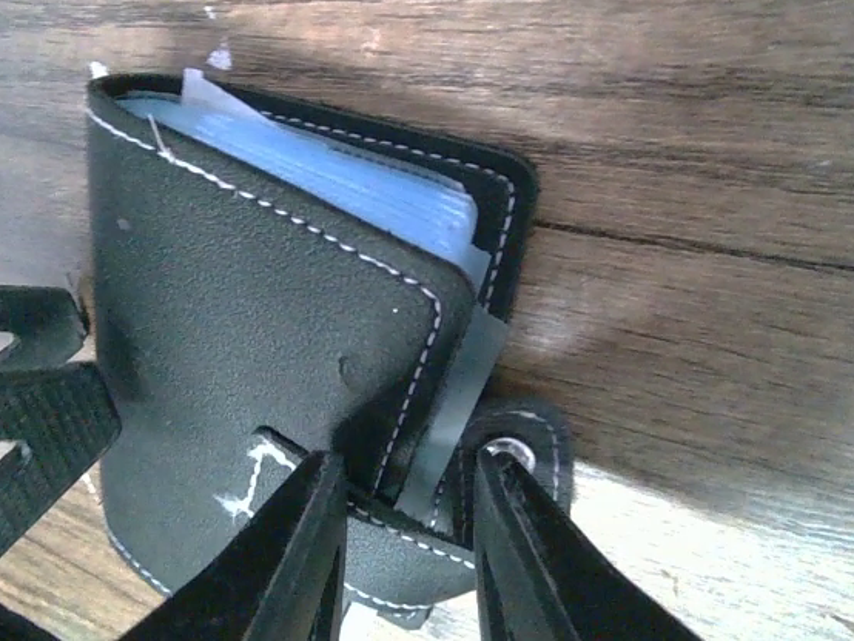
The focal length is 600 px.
Relative to the gripper's fingertips, the card holder at 258,308 is positioned 0.9 inches left, 1.1 inches up and 0.4 inches forward.
